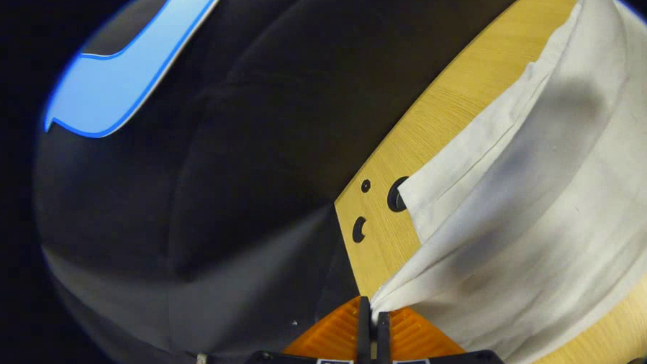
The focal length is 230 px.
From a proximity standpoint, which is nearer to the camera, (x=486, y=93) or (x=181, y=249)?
(x=486, y=93)

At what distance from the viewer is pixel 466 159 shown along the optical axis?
0.22 m

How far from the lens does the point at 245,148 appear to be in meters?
0.29

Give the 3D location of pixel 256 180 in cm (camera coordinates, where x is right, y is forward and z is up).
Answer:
(-10.0, 33.4, 0.3)

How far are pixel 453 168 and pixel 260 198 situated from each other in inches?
11.22

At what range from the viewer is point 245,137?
27.7cm

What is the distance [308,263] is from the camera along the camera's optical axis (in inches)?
17.81

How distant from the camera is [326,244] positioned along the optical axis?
1.530 feet

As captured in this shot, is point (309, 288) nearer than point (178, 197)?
No

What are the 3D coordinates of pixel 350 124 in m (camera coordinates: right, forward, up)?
(0.037, 0.330, 0.096)

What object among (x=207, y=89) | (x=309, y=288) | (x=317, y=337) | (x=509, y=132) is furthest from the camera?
(x=309, y=288)

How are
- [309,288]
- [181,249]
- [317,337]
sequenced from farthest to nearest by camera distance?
[309,288] → [181,249] → [317,337]

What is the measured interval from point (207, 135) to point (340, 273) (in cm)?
40.2

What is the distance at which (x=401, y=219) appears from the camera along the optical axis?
288 millimetres

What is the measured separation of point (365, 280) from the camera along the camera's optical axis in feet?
0.98

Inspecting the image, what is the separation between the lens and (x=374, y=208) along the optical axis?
1.140ft

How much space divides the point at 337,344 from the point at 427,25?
1.241 feet

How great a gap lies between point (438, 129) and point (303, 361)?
325 millimetres

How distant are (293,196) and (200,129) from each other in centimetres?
20.6

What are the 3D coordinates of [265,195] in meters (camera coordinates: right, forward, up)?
(-0.094, 0.364, -0.023)

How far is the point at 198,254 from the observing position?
1.218 feet

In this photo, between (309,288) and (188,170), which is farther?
(309,288)

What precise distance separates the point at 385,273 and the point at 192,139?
31.0cm
